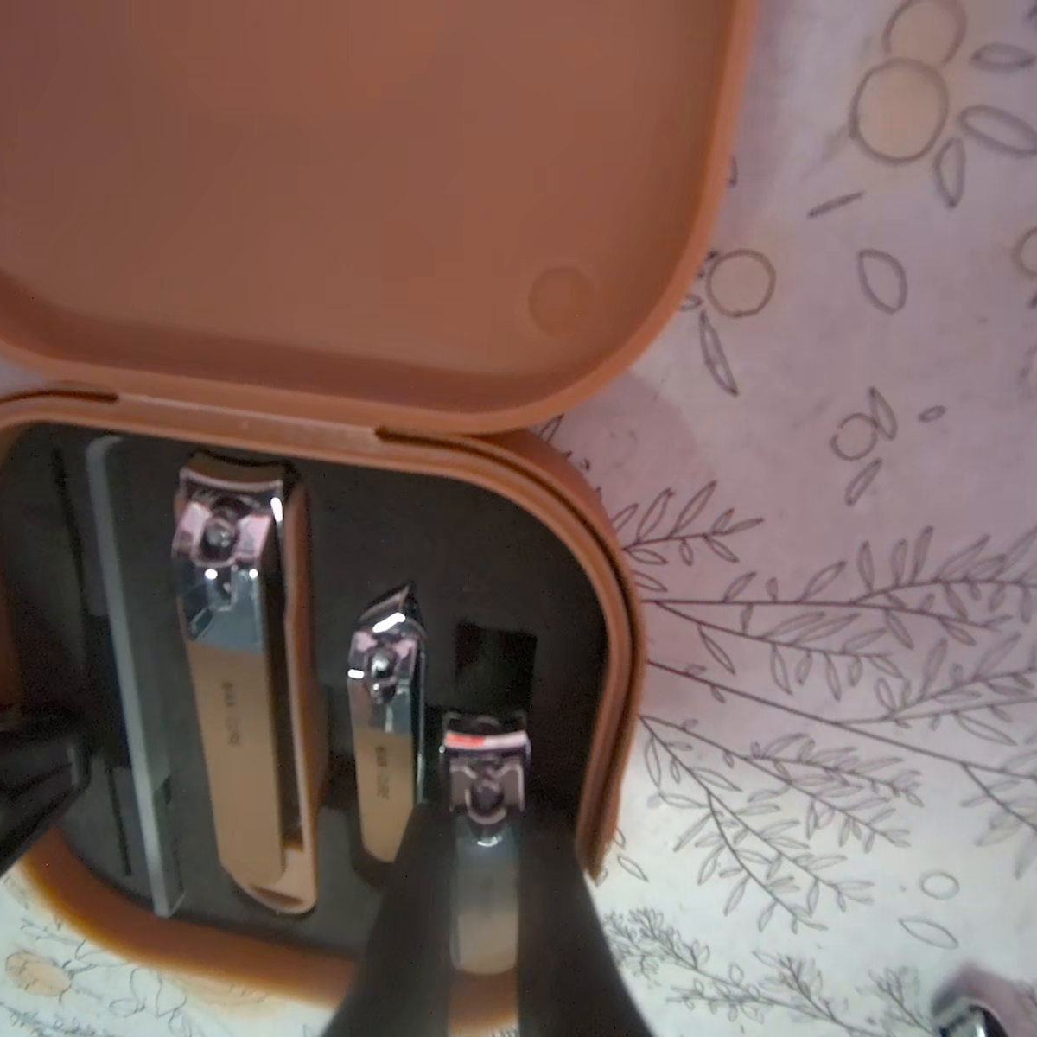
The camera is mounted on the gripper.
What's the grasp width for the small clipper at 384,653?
0.4 in.
